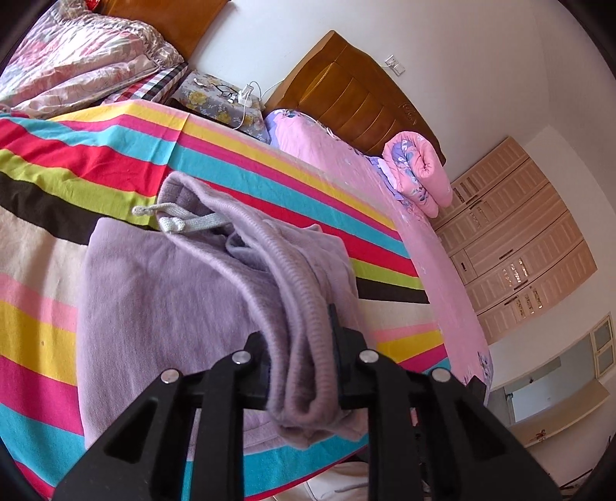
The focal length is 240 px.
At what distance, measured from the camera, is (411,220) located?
1.508 meters

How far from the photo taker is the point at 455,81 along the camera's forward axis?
136.8 cm

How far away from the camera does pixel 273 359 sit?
0.078 meters

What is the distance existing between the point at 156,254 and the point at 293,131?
42.99 inches

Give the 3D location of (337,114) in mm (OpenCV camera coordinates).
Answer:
(207, -939, 1399)

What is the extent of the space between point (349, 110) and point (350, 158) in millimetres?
400

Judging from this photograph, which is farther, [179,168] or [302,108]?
[302,108]

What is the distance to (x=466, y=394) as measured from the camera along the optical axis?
5.3 centimetres

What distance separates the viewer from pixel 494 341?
1.920 meters

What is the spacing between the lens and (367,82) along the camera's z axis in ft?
4.149

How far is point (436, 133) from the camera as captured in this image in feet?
6.181

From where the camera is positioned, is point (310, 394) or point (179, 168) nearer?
point (310, 394)

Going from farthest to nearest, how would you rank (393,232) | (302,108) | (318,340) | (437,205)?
(437,205)
(302,108)
(393,232)
(318,340)

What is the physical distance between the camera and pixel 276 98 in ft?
4.195

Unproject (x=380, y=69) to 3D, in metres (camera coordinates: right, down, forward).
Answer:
(0.512, -1.273, 1.226)

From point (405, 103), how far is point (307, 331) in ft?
6.610

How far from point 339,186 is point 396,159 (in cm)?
122.1

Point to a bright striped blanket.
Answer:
[96, 153]
